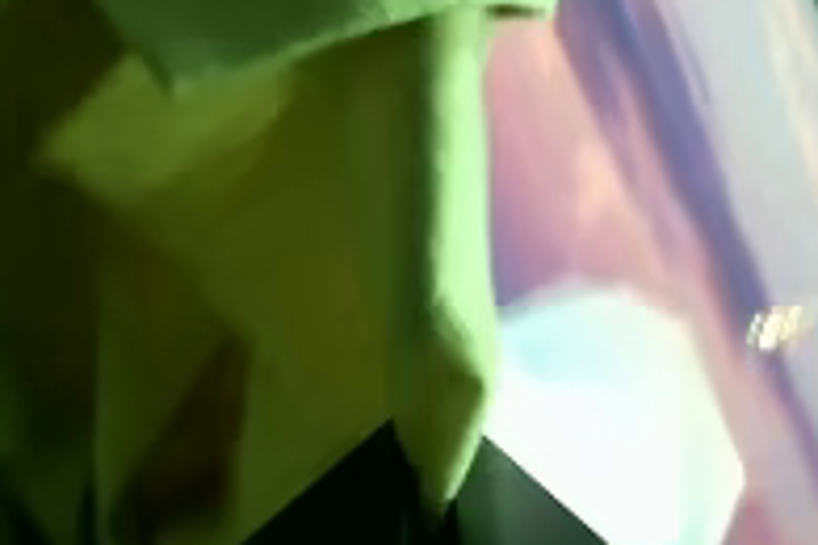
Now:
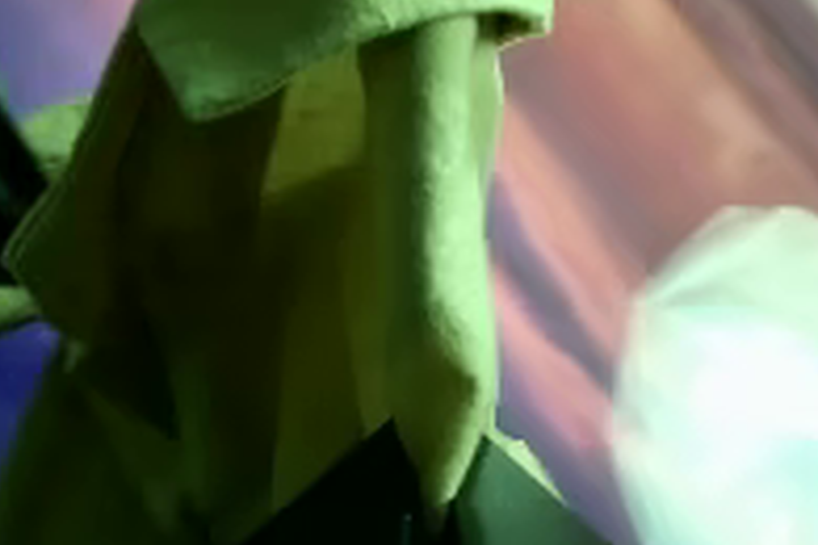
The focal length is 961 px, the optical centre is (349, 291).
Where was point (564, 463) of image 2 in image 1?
hidden
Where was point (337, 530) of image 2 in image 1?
on the gripper
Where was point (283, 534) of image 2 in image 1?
on the gripper
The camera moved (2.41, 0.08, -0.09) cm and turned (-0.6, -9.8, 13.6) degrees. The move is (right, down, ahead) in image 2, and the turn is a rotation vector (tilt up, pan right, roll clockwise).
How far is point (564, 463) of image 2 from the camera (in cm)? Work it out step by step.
Match in image 1: hidden, so can't triangulate
Depth by eye ≈ 52.2 cm
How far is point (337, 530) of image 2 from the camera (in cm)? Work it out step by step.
Match in image 1: it moves with the camera, so can't triangulate
Depth by eye ≈ 11.7 cm
